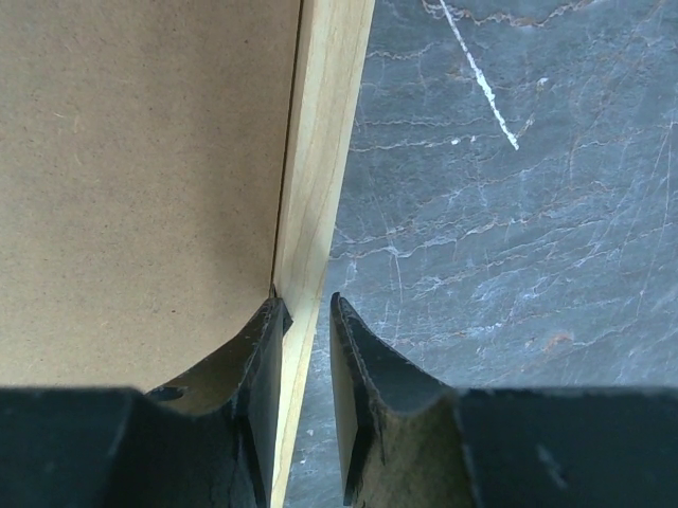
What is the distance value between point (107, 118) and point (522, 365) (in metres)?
0.240

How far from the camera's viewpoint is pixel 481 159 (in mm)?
167

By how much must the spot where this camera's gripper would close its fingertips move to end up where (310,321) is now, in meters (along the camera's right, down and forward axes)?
(0.001, 0.007, 0.015)

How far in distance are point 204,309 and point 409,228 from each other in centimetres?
7.9

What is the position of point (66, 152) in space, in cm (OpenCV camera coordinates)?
(-6.8, -2.5, 10.9)

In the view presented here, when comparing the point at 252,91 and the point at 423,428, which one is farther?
the point at 252,91

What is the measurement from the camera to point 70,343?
13.9cm

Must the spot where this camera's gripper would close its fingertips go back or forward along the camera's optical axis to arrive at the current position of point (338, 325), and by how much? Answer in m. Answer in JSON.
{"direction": "back", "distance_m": 0.033}

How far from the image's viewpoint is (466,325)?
0.220m

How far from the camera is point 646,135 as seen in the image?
0.192 m

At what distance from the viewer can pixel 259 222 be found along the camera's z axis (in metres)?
0.142

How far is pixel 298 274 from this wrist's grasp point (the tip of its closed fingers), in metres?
0.011

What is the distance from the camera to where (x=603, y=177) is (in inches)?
7.73

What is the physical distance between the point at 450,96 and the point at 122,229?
10.8 centimetres

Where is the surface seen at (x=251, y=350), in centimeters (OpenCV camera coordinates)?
(-1.8, 2.0, 9.5)

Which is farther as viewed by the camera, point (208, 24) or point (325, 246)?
point (325, 246)

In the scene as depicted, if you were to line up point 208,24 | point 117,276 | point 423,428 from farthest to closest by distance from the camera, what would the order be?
point 117,276
point 208,24
point 423,428

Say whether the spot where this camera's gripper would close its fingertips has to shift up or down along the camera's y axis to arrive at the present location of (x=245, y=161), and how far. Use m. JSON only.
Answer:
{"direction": "up", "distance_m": 0.044}

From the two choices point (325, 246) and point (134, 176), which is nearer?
point (134, 176)

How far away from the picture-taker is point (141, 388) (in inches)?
6.34

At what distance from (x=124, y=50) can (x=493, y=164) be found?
12.6 cm

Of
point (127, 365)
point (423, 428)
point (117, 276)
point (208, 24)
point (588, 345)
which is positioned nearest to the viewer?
point (423, 428)

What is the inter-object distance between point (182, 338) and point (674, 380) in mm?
368

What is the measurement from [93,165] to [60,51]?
0.090 ft

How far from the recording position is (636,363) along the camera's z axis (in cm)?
31.4

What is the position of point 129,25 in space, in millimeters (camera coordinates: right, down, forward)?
(-47, -52, 100)

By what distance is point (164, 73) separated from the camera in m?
0.109
